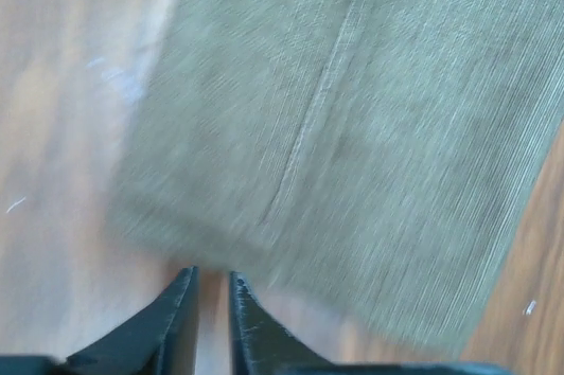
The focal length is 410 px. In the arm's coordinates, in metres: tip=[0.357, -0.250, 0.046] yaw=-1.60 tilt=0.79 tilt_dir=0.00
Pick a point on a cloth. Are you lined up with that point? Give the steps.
Cloth: at (350, 113)
Spot straight below the gripper: (217, 266)
Offset right in the picture ~ 0.055 m
Offset up in the picture ~ 0.064 m
Picture right, in the arm's axes = (cos(yaw), sin(yaw)) = (cos(-1.60), sin(-1.60)) = (-0.029, -1.000)
Picture up, in the arm's axes = (-sin(yaw), cos(yaw)) = (1.000, -0.029)
Move = offset right * picture right + offset up * picture up = 0.055 * (-0.029, -1.000) + 0.064 * (1.000, -0.029) = (0.062, -0.057) m
New position = tip + move = (0.357, -0.250) + (0.062, -0.057) = (0.419, -0.307) m
Distance to move = sqrt(0.062**2 + (-0.057)**2) = 0.084 m
Lined up (within 0.02 m)? 0.084 >= 0.02, so no
